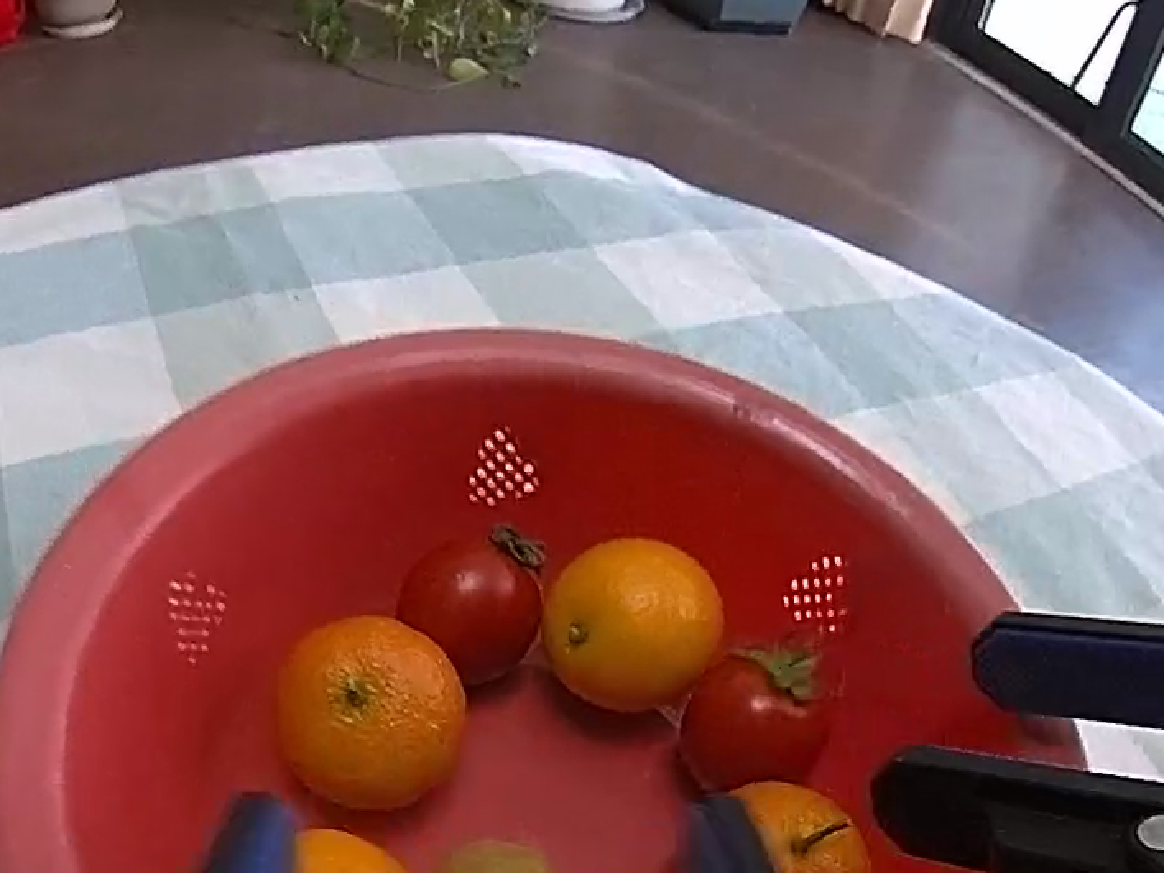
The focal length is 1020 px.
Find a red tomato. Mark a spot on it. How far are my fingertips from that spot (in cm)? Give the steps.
Where the fingertips would meet: pixel (480, 826), depth ≈ 13.1 cm
Red tomato: pixel (477, 597), depth ≈ 22.2 cm
Forward = object depth − fingertip depth = 22.2 − 13.1 = 9.1 cm
Right of the fingertips ≈ -0.1 cm
Down from the fingertips ≈ -2.7 cm
Distance = √(forward² + right² + down²) = √(9.1² + (-0.1)² + (-2.7)²) = 9.5 cm
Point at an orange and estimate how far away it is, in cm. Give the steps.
Pixel: (367, 686)
Opposite edges: (370, 615), (370, 809)
Span in pixels = 809 − 615 = 194 px
Real span ≈ 3.9 cm
Depth = focal length × real span ÷ span in pixels = 1020 × 3.9 ÷ 194 = 20.5 cm
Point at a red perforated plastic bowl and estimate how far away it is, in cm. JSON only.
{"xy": [285, 508], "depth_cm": 21.1}
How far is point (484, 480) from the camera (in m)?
0.23
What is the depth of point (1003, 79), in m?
2.14
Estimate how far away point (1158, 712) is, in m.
0.15
